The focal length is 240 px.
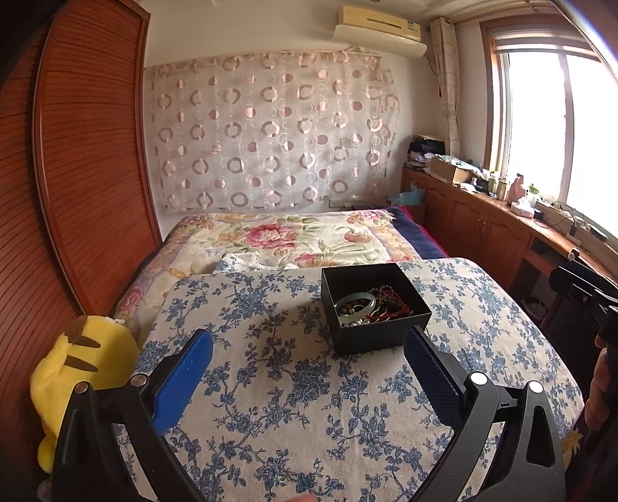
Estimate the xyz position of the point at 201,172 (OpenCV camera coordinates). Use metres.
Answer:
(-0.972, -0.819, 1.887)

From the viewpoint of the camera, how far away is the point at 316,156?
1996mm

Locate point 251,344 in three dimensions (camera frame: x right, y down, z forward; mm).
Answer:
(-79, 113, 308)

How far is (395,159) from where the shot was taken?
2.086 m

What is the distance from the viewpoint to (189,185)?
75.65 inches

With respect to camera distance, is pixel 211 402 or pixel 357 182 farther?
pixel 357 182

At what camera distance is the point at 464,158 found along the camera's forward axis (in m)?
1.699

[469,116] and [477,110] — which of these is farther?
[469,116]

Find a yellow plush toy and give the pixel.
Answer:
(77,371)

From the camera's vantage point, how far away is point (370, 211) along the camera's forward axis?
5.076 feet

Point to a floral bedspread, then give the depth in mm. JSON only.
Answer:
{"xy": [294, 239], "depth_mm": 1220}

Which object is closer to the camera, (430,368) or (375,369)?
(430,368)

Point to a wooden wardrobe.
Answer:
[89, 155]

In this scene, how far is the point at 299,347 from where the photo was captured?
1.008 ft

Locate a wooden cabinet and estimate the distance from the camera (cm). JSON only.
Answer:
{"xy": [494, 220], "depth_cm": 114.3}

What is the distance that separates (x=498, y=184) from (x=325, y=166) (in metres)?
1.524

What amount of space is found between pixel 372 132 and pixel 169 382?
2312mm

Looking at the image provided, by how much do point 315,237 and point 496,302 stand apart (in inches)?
38.55

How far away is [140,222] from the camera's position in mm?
994

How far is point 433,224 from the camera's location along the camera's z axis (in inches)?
70.81

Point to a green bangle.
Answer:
(354, 303)

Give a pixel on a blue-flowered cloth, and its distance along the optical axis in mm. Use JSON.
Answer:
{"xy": [270, 386], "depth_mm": 254}

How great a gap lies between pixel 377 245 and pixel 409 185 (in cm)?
128.8
